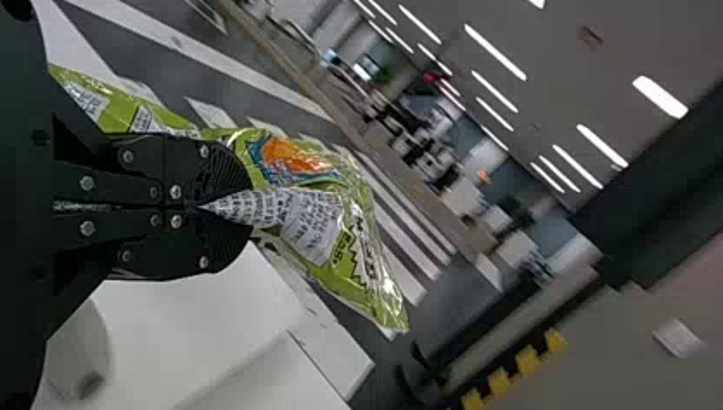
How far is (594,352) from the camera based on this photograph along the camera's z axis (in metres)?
1.85

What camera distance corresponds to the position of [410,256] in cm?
406.3

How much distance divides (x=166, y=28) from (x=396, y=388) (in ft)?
12.16

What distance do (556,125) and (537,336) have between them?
5.20 m

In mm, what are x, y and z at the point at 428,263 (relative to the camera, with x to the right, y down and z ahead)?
(780, 691, 4404)

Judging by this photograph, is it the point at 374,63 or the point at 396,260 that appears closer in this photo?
the point at 396,260

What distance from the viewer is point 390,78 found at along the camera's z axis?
977.2 centimetres

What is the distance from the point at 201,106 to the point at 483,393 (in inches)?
107.35

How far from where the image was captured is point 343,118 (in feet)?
22.45

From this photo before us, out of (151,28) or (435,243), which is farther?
(435,243)

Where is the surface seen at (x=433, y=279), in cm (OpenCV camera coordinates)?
(77.9, 81.0, 407.8)

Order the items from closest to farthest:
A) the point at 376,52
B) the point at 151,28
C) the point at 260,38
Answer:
the point at 151,28 → the point at 260,38 → the point at 376,52

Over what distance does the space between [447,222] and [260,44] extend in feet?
15.35

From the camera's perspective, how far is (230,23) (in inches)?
250.45

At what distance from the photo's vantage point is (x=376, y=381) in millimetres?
1936

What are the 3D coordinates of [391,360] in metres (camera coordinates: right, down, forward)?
(0.177, 0.913, 2.196)

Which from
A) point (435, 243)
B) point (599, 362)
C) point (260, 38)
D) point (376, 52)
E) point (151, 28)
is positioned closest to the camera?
point (599, 362)

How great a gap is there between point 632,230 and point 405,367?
1518mm

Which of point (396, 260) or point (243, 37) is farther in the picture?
point (243, 37)

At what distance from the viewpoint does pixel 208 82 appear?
11.006 ft

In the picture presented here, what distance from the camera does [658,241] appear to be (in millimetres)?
1231

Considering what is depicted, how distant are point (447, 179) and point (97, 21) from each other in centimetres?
733.1

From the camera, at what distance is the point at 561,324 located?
189.7 centimetres
